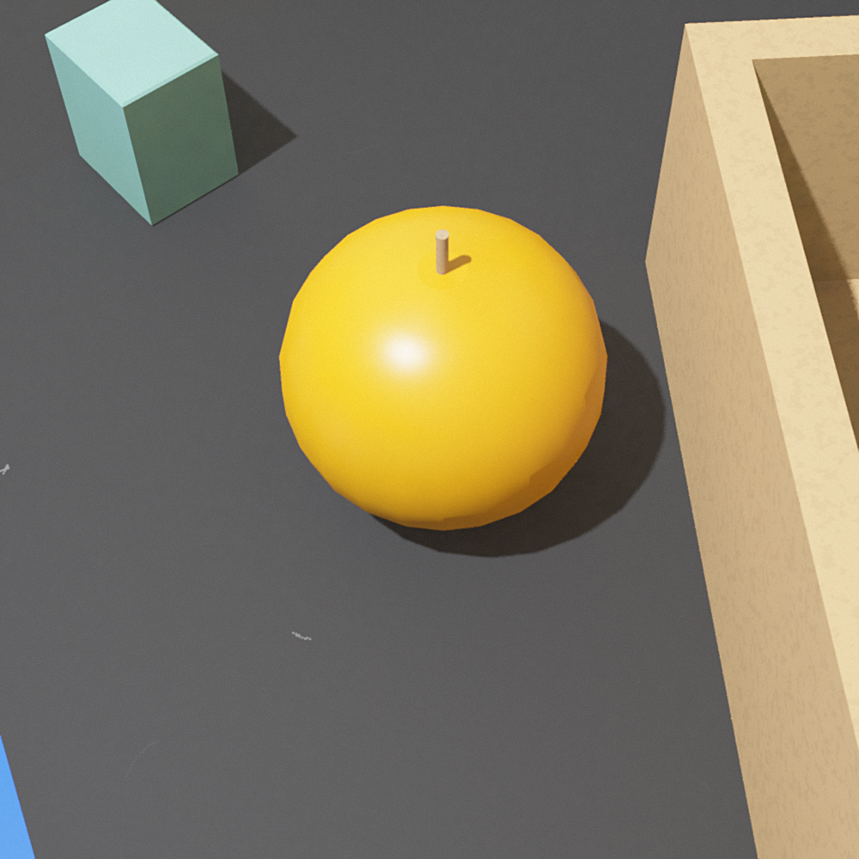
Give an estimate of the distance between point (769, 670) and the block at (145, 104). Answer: About 7.7 in.
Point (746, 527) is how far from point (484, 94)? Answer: About 6.9 in.
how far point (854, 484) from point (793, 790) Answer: About 2.2 in.
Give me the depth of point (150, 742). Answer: About 11.5 in.
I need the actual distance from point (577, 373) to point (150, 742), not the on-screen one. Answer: About 4.5 in.
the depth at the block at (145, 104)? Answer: About 13.5 in.
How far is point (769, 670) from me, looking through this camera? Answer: About 10.3 in.
